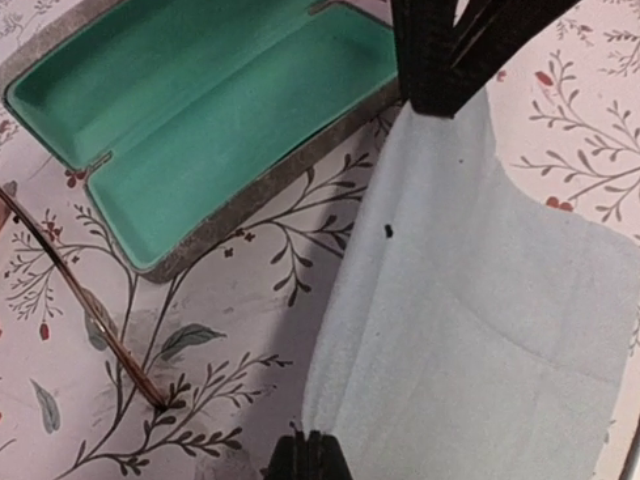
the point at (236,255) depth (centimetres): 17.5
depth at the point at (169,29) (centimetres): 17.0
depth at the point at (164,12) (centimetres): 16.1
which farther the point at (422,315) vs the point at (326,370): point at (422,315)
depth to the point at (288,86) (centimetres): 20.7
